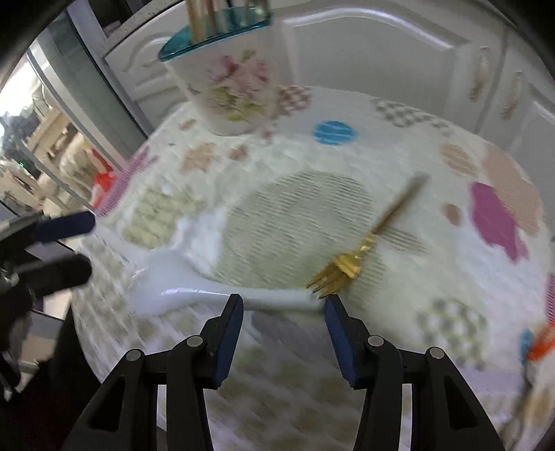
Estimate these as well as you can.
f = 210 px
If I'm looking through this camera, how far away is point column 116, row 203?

0.206 m from the camera.

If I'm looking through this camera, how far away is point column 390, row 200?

0.145 m from the camera.

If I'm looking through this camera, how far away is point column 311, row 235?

0.144 m from the camera.

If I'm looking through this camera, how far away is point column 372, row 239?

0.135 m from the camera.

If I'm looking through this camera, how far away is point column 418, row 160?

0.156 m from the camera.

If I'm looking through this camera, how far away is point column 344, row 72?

0.257 m from the camera.

